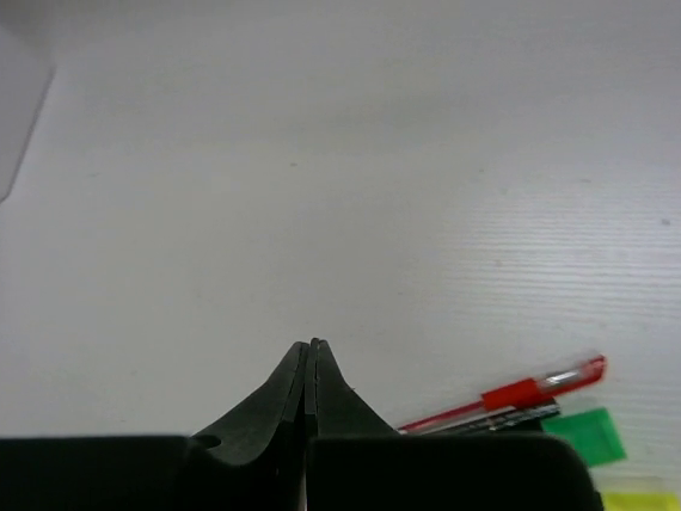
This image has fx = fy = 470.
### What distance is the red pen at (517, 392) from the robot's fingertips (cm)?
15.2

